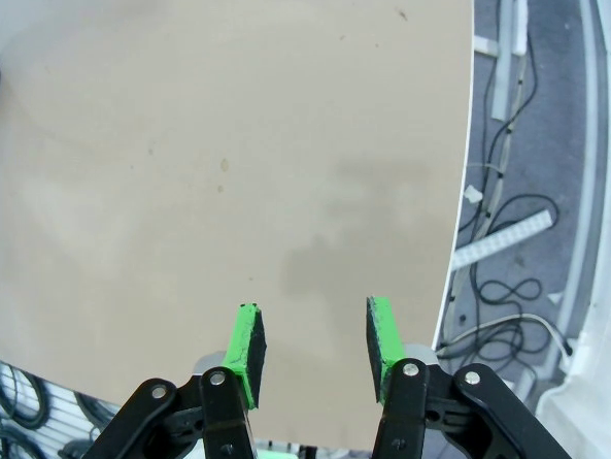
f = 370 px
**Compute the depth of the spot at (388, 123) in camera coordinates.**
~33.1 cm

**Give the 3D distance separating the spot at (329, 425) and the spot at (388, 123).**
~31.9 cm

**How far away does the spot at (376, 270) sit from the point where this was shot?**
~34.8 cm

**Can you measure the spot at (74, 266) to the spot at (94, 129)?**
~15.1 cm

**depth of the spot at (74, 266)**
~35.9 cm

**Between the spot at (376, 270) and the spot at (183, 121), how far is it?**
~23.4 cm

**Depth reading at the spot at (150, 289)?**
~35.8 cm

